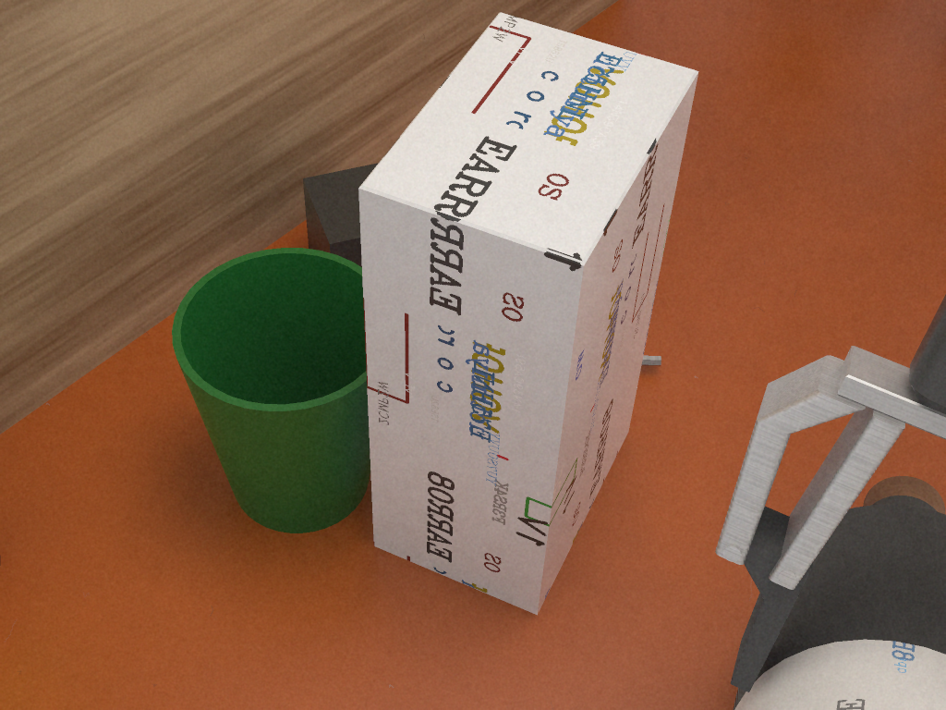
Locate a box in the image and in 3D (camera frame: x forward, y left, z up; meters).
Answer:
(514,298), at (0.375, -0.012, 0.016)

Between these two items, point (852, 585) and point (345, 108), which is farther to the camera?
point (345, 108)

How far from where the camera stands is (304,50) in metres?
0.56

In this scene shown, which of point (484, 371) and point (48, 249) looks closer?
point (484, 371)

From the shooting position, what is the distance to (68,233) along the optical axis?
0.51 meters

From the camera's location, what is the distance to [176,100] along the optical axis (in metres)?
0.52

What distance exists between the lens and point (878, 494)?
1.618ft

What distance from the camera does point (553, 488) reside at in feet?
1.41

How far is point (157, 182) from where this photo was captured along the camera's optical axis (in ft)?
1.75

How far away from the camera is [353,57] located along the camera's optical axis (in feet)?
1.94

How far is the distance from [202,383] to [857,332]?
30.2 cm

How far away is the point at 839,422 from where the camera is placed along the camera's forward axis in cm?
55.7

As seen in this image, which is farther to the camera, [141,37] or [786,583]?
[141,37]

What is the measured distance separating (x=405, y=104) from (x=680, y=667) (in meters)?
0.31

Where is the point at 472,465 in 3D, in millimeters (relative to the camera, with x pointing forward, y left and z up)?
(442, 0, -37)

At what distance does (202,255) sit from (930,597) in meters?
0.34

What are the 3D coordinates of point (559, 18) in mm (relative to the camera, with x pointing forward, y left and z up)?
(716, -47, 182)

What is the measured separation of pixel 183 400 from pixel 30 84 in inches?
5.95
